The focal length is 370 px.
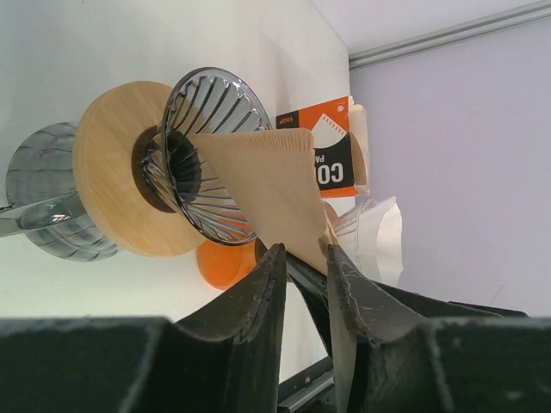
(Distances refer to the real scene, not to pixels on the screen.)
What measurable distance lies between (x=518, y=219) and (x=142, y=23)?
2.489 ft

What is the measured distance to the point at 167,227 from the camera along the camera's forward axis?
0.840 feet

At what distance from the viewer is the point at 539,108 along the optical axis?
2.381 feet

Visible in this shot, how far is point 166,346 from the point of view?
3.5cm

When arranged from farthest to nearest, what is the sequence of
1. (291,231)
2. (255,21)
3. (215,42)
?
1. (255,21)
2. (215,42)
3. (291,231)

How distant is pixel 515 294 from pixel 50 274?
0.799 m

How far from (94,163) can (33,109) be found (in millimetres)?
123

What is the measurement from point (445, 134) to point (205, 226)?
2.524 feet

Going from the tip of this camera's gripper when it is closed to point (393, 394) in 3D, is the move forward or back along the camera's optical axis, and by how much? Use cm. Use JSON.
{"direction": "back", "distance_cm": 10.4}

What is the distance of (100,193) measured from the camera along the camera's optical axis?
21.9 centimetres

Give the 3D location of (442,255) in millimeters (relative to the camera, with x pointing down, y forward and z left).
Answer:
(112, 803, -380)

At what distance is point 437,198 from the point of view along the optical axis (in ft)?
2.697

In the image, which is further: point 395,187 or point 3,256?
point 395,187

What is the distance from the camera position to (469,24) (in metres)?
0.796

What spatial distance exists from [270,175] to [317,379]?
575mm

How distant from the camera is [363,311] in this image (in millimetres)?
79

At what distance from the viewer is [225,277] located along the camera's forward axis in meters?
0.456

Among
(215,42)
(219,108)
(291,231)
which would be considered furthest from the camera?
(215,42)

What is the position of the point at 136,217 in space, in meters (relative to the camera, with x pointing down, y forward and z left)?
(0.007, 0.237, 0.085)

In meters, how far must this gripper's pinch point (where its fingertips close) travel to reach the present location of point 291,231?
0.028

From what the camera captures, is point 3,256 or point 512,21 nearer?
point 3,256

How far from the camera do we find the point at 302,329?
0.615m

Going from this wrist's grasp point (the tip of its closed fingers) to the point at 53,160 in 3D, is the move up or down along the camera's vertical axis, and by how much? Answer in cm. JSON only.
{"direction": "up", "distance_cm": 4.9}

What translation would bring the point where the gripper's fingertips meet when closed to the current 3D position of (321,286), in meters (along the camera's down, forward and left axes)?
(0.023, 0.040, -0.011)

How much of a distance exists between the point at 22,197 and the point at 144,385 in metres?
0.278

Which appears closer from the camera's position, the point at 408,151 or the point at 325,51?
the point at 325,51

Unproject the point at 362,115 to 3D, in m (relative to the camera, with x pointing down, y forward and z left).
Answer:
(-0.133, 0.534, -0.128)
